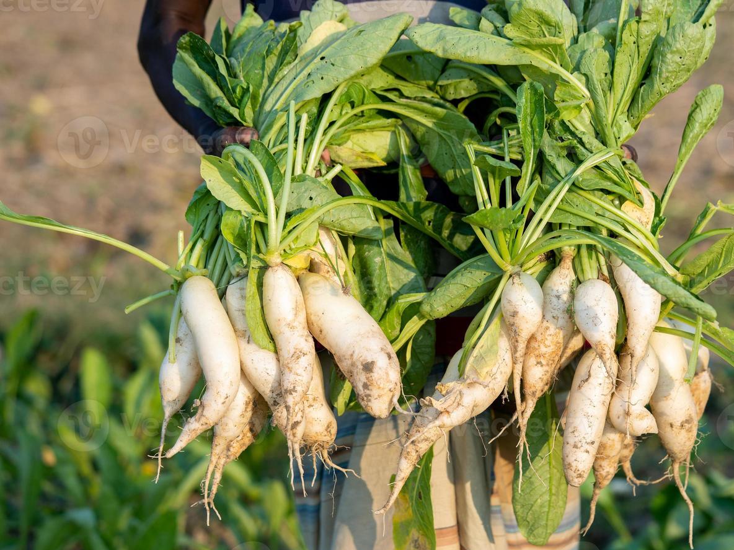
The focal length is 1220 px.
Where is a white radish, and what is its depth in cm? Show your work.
Pixel: (674, 406)
Edge pixels: (665, 333), (690, 546)
Size in the image = √((690 − 665)² + (546 − 333)²) = 214 px
Actual size ≈ 24.5 cm
Distance = focal length × actual size ÷ size in the image = 1220 × 24.5 ÷ 214 = 139.7 cm
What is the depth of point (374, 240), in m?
1.375
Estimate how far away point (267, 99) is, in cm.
138.4
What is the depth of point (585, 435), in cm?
135.8
